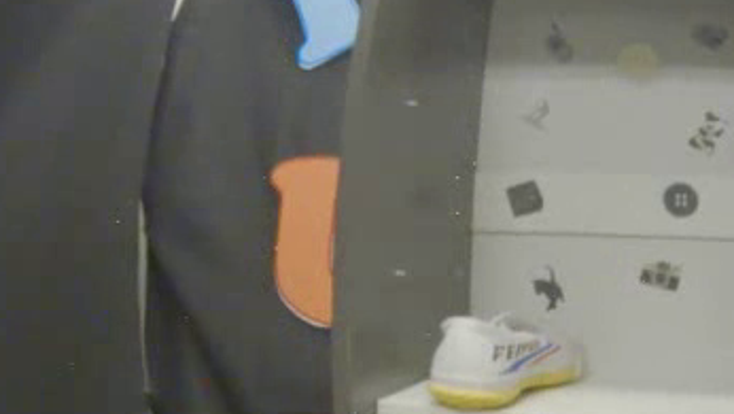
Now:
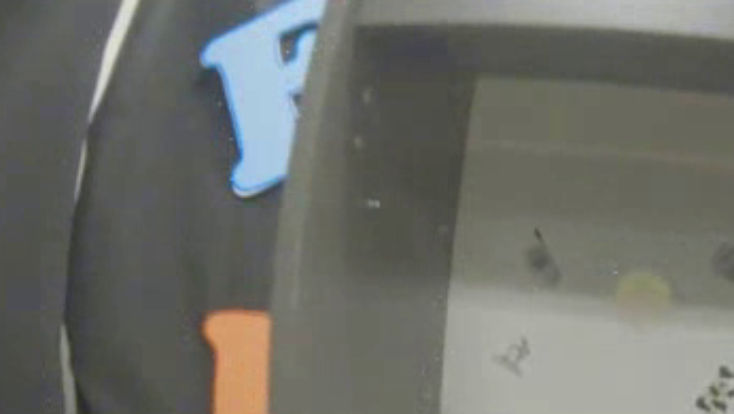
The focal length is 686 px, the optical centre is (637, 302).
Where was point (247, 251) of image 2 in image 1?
[311, 112]
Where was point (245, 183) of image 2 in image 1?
[309, 59]
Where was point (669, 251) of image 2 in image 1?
[657, 31]
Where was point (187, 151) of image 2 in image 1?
[256, 43]
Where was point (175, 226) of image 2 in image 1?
[245, 103]
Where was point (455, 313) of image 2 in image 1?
[489, 89]
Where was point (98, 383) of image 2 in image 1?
[170, 241]
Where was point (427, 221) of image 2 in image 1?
[466, 11]
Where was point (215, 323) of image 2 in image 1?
[281, 171]
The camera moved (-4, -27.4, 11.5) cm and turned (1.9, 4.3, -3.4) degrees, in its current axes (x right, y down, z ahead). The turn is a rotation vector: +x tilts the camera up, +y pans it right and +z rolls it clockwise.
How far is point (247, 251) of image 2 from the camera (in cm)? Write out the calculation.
Same point in image 1: (311, 112)
Lens distortion: too large to triangulate
Depth: about 80.1 cm
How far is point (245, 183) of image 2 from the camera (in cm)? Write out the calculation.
Same point in image 1: (309, 59)
Lens distortion: too large to triangulate
Depth: about 80.2 cm
